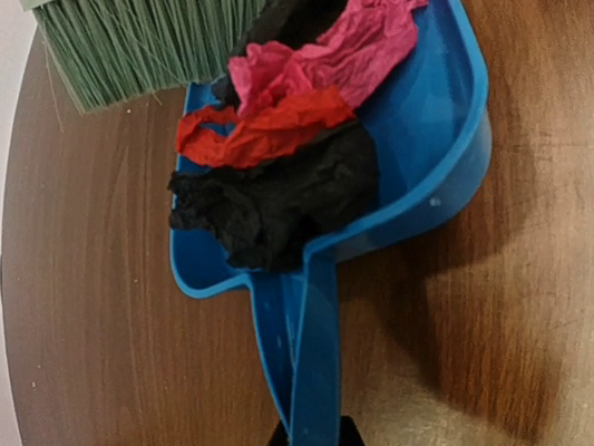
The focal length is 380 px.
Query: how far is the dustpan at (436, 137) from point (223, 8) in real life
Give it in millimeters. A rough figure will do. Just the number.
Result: 100
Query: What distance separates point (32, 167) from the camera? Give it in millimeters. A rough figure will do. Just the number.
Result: 375
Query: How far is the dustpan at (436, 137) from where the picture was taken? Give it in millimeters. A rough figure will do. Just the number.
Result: 88
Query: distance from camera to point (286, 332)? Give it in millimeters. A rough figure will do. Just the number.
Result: 88
